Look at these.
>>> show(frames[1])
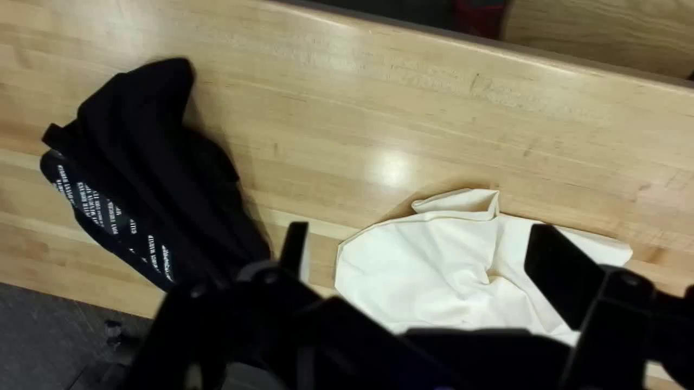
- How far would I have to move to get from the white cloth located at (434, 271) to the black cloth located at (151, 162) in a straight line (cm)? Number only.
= 37.9
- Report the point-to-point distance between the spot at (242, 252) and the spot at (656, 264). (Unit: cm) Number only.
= 53.1
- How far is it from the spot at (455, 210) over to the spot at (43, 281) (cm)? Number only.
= 75.2
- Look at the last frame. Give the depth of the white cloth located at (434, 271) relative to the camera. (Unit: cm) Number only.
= 53.8
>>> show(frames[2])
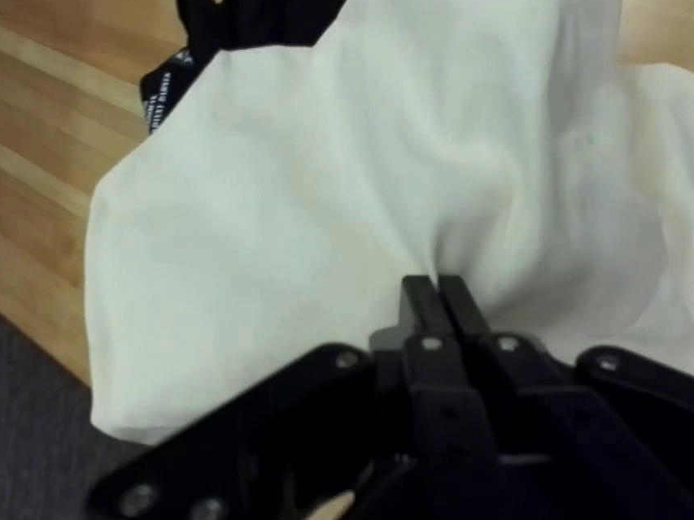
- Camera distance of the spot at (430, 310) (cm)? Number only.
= 14.6
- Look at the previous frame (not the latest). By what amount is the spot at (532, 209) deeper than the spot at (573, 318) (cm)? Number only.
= 34.6
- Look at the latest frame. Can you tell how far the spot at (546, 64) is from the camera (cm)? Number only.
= 16.3
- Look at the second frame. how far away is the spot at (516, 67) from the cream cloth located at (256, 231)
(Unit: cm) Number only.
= 8.8
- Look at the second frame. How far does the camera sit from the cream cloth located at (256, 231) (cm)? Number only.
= 18.1
